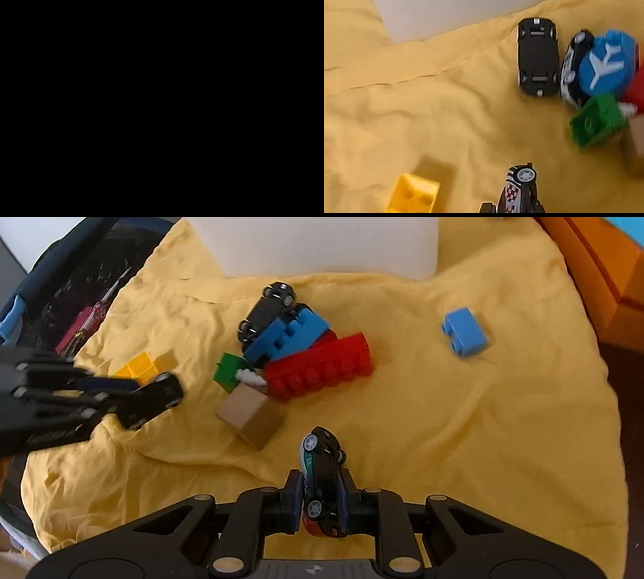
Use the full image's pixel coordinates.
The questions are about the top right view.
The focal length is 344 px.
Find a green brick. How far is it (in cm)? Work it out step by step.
Pixel: (597, 119)
Edges: (584, 104), (607, 139)
Size in pixels = sqrt((607 - 584)^2 + (139 - 104)^2) = 42 px
Actual size ≈ 2.5 cm
Distance from the camera = focal length * actual size / size in pixels = 344 * 2.5 / 42 = 20.5 cm
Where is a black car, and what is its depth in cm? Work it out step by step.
Pixel: (538, 57)
Edges: (517, 57), (559, 57)
Size in pixels = 559 - 517 = 42 px
Actual size ≈ 3.1 cm
Distance from the camera = focal length * actual size / size in pixels = 344 * 3.1 / 42 = 25.4 cm
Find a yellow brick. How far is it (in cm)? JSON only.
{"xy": [411, 208], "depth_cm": 18.4}
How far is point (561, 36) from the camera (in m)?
0.27
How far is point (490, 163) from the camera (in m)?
0.22
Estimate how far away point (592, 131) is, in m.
0.21
